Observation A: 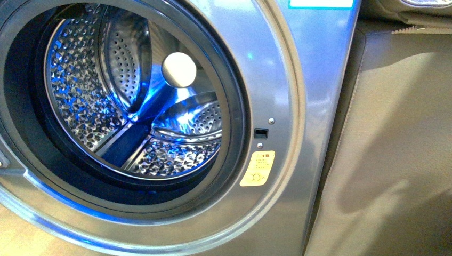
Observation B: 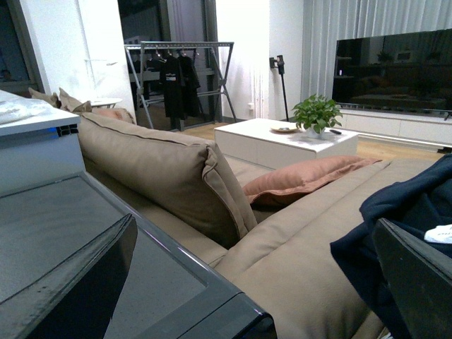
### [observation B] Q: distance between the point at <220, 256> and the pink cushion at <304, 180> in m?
0.495

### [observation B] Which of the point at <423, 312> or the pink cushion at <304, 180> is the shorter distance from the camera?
point at <423, 312>

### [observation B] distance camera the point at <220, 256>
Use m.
0.587

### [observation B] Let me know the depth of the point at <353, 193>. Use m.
0.749

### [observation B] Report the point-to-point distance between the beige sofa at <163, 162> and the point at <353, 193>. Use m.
0.501

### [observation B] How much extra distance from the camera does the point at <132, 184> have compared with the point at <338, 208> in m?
0.124

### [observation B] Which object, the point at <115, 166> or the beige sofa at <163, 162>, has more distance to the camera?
point at <115, 166>

